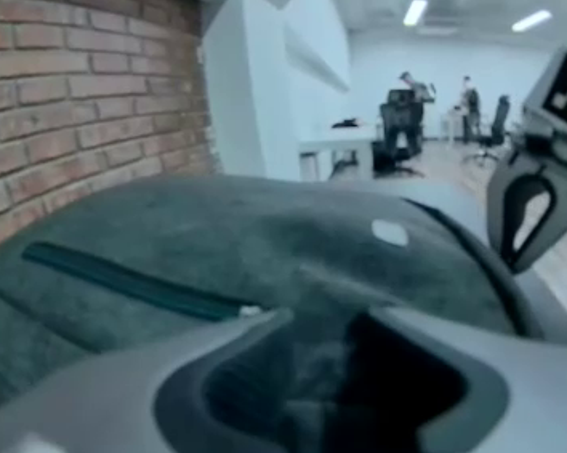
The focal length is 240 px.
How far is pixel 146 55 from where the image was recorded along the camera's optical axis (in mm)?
565

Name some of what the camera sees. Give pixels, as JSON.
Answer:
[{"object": "bag", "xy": [213, 247]}]

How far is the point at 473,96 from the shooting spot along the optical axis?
314.1 cm

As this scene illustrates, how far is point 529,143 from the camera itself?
0.418ft

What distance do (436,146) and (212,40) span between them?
15.450 feet

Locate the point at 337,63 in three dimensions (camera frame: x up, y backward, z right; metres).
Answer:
(2.237, -2.778, 0.677)

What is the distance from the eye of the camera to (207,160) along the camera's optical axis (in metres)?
0.89

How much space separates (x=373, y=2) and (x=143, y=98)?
15.279ft

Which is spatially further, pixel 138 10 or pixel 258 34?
pixel 258 34

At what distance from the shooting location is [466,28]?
296.6cm

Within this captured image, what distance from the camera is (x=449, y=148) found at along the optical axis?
3.83 meters

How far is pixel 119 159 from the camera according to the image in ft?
1.83

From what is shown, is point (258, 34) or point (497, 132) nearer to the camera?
point (258, 34)

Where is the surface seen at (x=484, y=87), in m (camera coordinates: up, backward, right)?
(2.793, -3.338, 4.044)

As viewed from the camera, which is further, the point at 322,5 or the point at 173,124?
the point at 322,5

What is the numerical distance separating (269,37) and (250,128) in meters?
0.45

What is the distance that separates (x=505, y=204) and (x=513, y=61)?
20.330ft

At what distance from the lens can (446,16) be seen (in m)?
3.02
